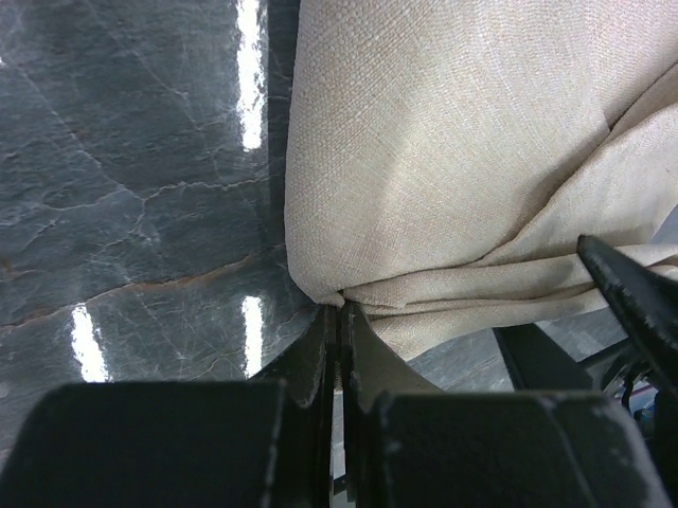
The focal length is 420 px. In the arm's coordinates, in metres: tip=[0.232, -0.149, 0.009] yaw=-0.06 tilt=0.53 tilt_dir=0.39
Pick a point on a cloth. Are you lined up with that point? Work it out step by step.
Cloth: pixel (471, 134)
Where the gripper would land: (337, 303)
Error right in the picture: about 0.048 m
Error up in the picture: about 0.056 m
Picture right, in the arm's axes = (cos(yaw), sin(yaw)) = (cos(-0.06), sin(-0.06)) = (0.998, -0.060)
Picture up, in the arm's axes = (-sin(yaw), cos(yaw)) = (0.060, 0.998)
Move = error right * picture right + error up * picture up = 0.048 * (0.998, -0.060) + 0.056 * (0.060, 0.998) = (0.051, 0.053) m
Target = tip + move = (0.232, -0.149) + (0.051, 0.053) = (0.283, -0.096) m
Distance to move = sqrt(0.051^2 + 0.053^2) = 0.074 m
Lined up (within 0.02 m)? 0.074 >= 0.02, so no
